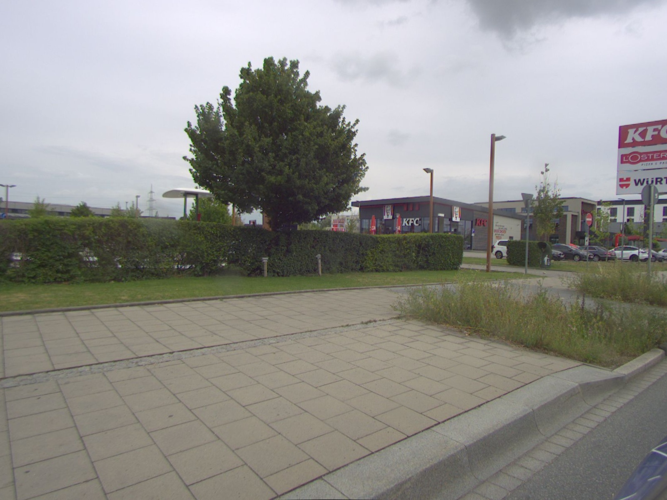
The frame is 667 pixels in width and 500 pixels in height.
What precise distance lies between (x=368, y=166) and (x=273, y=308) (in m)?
6.48

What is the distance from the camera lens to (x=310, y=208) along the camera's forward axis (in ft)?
35.6

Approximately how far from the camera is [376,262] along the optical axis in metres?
15.4

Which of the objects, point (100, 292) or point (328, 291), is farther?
point (328, 291)

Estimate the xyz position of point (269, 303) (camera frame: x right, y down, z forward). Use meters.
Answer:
(-1.13, 0.92, 7.41)

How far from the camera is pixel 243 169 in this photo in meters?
10.4

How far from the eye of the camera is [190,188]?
645 inches

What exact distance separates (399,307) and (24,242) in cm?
810

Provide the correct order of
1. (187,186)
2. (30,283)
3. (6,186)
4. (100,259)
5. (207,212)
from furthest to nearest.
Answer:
(6,186) → (207,212) → (187,186) → (100,259) → (30,283)

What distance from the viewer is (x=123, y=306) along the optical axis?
6545 millimetres

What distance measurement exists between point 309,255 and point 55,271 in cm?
670

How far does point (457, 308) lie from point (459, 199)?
169 ft

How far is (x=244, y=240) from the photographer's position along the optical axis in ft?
38.3

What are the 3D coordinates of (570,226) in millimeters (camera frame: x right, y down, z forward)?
(41116, -3936, 71863)

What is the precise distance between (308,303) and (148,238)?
500cm

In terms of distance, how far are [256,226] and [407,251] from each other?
6928 mm

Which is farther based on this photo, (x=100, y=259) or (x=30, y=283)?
(x=100, y=259)

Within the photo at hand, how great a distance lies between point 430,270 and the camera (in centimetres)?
1617

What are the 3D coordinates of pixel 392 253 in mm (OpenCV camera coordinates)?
(2362, 156, 16387)

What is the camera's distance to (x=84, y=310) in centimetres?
618

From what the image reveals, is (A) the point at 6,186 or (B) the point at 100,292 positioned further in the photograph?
(A) the point at 6,186

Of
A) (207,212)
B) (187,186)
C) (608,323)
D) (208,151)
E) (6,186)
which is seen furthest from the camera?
(6,186)

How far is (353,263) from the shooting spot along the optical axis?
47.8 ft
